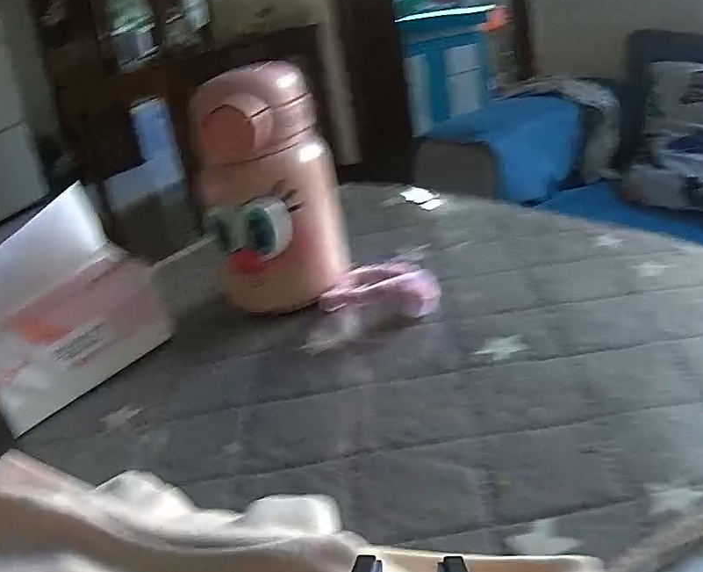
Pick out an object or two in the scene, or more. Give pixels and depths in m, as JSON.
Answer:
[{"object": "upright pink bottle", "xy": [264, 200], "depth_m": 0.382}, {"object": "white tissue pack", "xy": [62, 331], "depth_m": 0.357}, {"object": "grey quilted table cover", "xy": [405, 420], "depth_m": 0.298}, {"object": "crumpled cream garment", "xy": [71, 560], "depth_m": 0.223}, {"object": "pink strap", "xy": [388, 293], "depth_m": 0.378}]

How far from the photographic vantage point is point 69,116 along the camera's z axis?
4.097 m

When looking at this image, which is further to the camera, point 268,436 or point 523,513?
point 268,436

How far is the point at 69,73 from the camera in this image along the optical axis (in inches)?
165.61

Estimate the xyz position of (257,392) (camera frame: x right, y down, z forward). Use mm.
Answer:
(-50, 55, 341)

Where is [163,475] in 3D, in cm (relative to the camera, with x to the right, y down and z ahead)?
(-9.1, 8.7, 29.2)

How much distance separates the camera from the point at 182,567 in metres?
0.208

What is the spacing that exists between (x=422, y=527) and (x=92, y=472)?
17.4 centimetres

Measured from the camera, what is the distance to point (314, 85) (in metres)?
2.694

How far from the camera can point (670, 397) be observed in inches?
10.91

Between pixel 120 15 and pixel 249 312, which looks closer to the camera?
pixel 249 312

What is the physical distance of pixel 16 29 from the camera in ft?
13.295

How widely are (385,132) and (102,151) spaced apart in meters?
2.128

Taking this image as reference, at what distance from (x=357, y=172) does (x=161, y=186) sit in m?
1.442

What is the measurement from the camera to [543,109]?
1442mm

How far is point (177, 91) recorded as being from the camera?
96.87 inches

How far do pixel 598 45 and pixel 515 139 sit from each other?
2.470 feet

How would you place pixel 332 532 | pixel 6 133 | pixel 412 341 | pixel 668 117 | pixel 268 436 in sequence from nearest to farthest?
pixel 332 532 → pixel 268 436 → pixel 412 341 → pixel 668 117 → pixel 6 133
